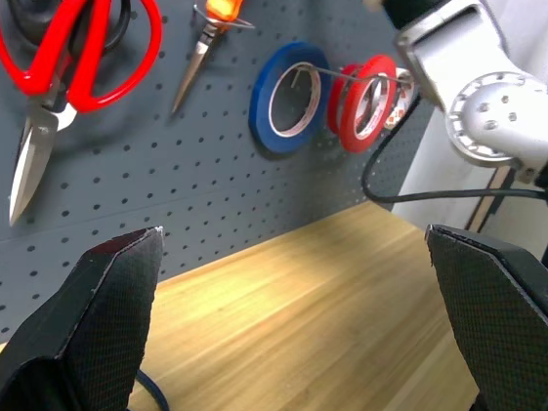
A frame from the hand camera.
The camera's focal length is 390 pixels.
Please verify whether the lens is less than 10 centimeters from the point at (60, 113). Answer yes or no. no
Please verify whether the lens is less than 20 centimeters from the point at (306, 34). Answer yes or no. no
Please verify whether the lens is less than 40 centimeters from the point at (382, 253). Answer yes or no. no
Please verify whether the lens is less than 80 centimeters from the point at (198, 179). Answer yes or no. yes
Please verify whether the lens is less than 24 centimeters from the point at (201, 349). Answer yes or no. no
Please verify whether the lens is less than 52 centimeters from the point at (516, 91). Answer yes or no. yes
